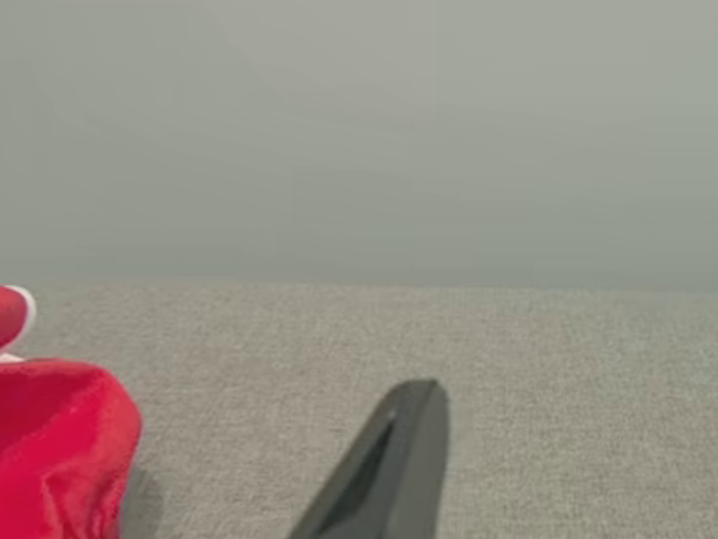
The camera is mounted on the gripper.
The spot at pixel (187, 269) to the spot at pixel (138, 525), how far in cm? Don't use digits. Forty-nine centimetres
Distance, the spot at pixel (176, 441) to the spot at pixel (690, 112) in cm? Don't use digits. Forty-eight centimetres
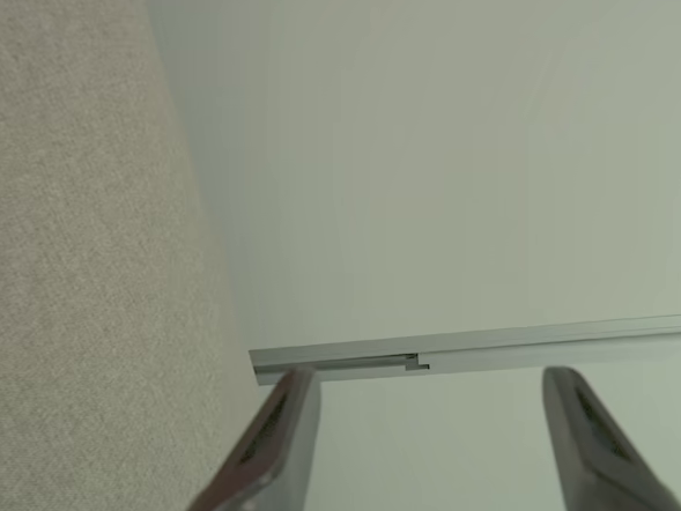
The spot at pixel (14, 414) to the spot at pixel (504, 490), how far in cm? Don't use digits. Eighty-three centimetres
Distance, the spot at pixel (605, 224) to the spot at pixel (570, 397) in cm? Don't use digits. Sixty-six centimetres
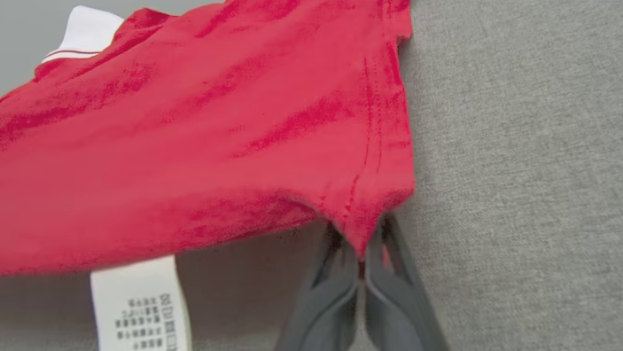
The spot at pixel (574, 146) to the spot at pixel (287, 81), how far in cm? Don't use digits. Fourteen centimetres
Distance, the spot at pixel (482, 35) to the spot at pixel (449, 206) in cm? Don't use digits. Eleven centimetres
